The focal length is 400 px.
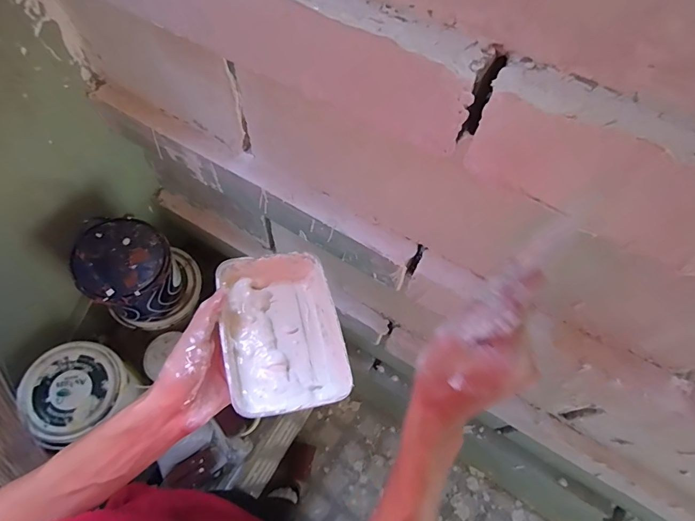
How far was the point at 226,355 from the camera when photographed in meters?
0.377

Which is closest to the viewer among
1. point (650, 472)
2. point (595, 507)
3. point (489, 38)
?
point (489, 38)

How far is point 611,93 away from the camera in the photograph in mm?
274

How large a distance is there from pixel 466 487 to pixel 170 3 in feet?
4.981

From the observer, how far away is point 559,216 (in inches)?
12.67

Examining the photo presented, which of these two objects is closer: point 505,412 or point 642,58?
point 642,58

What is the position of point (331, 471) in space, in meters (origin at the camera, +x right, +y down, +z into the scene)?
(-0.055, 0.714, 1.365)

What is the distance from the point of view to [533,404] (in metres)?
0.709

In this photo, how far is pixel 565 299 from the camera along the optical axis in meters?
0.462

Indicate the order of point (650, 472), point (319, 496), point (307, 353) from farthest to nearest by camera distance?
point (319, 496) → point (650, 472) → point (307, 353)

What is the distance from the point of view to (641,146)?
25.0cm

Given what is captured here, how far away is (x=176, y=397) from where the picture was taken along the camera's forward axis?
346 millimetres

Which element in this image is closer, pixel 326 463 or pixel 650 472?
pixel 650 472

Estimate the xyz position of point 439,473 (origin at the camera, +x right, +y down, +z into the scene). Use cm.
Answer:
(7.5, 17.4, 32.8)

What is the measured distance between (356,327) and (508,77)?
0.596 meters

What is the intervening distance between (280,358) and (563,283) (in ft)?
1.022

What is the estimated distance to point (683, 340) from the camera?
1.372ft

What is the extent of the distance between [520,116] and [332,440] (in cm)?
135.3

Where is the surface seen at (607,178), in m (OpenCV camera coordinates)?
(0.180, -0.057, 0.279)

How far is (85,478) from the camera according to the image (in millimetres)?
331

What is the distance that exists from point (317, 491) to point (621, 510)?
86.3 cm

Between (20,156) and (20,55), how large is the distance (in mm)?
141

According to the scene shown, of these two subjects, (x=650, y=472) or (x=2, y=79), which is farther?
(x=650, y=472)
